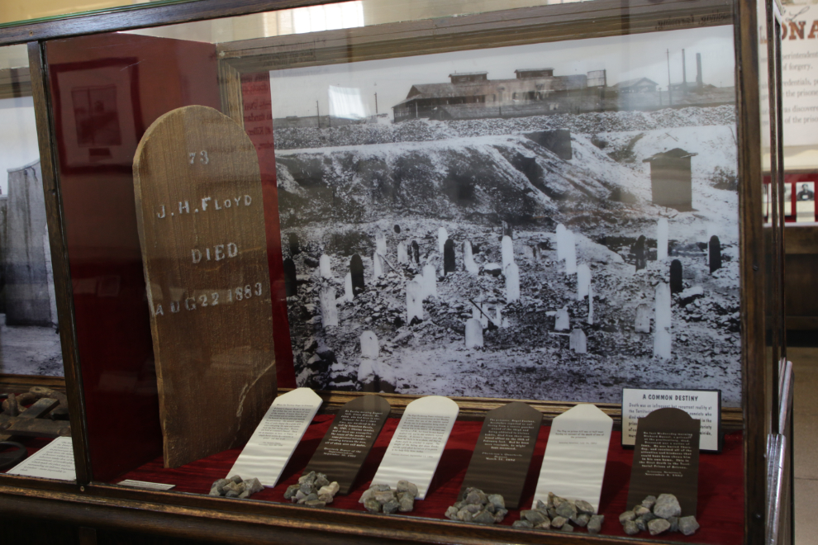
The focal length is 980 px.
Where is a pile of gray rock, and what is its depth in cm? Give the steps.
Location: (560, 515)
Edges: (520, 515), (604, 516)
Apparent size = sqrt((604 - 520)**2 + (516 - 515)**2) = 84 px
Physical size ~ 14.4 cm
Distance = focal length * physical size / apparent size = 980 * 14.4 / 84 = 168.0 cm
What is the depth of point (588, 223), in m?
1.970
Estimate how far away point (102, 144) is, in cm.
195.0
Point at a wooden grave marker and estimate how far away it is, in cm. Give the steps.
Location: (206, 279)
Edges: (193, 106), (216, 450)
Apparent size = sqrt((216 - 193)**2 + (450 - 106)**2) = 345 px
Physical size ~ 71.3 cm
Distance = focal length * physical size / apparent size = 980 * 71.3 / 345 = 202.5 cm
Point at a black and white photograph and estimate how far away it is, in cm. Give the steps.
Location: (515, 218)
Edges: (283, 228), (736, 211)
Apparent size = sqrt((736 - 283)**2 + (228 - 211)**2) = 453 px
Physical size ~ 93.5 cm
Distance = focal length * physical size / apparent size = 980 * 93.5 / 453 = 202.3 cm
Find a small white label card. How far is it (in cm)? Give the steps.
Location: (576, 455)
Edges: (563, 497), (592, 405)
Apparent size = sqrt((592 - 563)**2 + (497 - 405)**2) = 96 px
Physical size ~ 17.7 cm
Distance = focal length * physical size / apparent size = 980 * 17.7 / 96 = 180.7 cm
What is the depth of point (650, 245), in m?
1.950
